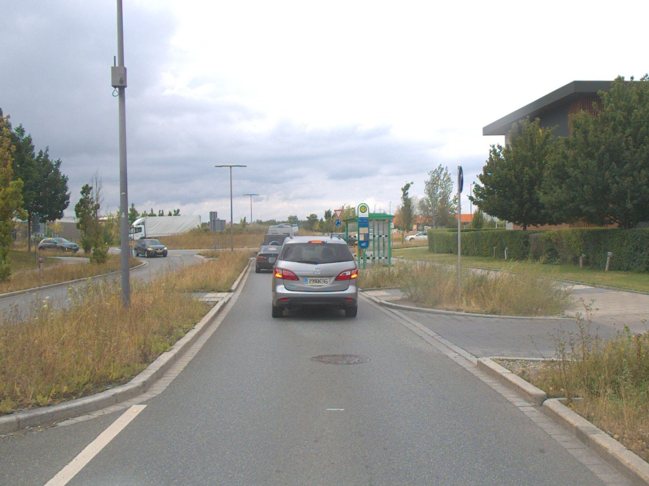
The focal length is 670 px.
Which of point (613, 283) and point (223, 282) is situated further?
point (223, 282)

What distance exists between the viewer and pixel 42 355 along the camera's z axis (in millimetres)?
6637

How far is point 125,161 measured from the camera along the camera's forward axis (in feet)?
40.1

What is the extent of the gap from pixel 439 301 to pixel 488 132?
3885cm

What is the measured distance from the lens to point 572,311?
499 inches

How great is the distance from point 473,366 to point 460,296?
698 cm

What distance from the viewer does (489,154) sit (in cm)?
3381

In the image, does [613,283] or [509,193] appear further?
[509,193]

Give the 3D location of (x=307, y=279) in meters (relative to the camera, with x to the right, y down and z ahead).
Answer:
(-0.32, 0.67, 12.82)

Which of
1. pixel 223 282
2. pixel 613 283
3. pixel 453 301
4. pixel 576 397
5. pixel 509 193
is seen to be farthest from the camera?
pixel 509 193

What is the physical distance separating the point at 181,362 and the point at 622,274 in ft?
50.6

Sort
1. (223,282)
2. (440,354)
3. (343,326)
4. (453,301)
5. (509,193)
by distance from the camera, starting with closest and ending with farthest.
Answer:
(440,354) < (343,326) < (453,301) < (223,282) < (509,193)

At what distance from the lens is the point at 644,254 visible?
21.0m

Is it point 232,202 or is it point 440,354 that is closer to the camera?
point 440,354

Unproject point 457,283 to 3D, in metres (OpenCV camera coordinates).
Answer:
(3.16, 0.91, 15.69)

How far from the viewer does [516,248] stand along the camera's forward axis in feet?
106

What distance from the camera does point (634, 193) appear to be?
20.9 meters

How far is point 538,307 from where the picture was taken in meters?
13.4

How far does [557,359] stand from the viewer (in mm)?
7602

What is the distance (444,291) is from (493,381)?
8.63 metres

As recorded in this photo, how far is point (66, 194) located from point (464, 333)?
4814 cm

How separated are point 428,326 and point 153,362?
5.61 meters

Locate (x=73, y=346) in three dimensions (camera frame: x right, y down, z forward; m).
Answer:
(-2.99, 1.18, 8.12)
